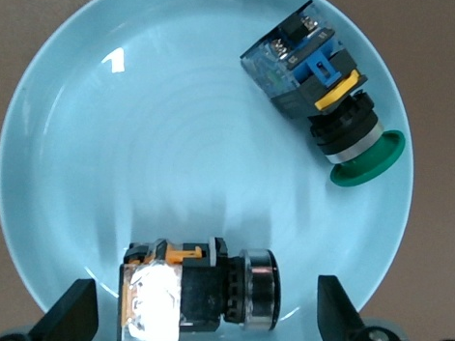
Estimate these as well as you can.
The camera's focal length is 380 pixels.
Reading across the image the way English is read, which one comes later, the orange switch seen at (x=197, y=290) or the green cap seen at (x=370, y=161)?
the green cap

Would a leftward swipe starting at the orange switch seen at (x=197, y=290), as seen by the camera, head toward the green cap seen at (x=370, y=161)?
no

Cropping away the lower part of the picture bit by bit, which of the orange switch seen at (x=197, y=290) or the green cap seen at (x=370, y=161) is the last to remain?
the green cap

